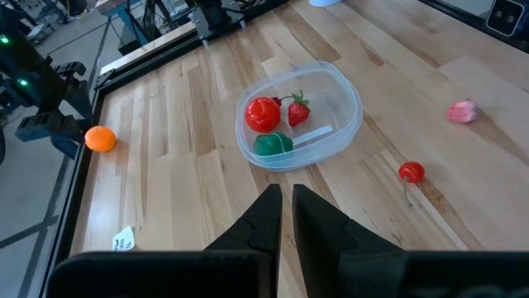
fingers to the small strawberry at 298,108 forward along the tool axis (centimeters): 29.6
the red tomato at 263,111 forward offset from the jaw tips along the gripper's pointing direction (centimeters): 29.6
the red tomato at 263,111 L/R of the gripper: left
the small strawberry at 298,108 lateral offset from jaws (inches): right by 1.4
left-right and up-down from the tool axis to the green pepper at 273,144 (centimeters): left by 0.2, down by 5.8
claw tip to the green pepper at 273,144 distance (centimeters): 24.9
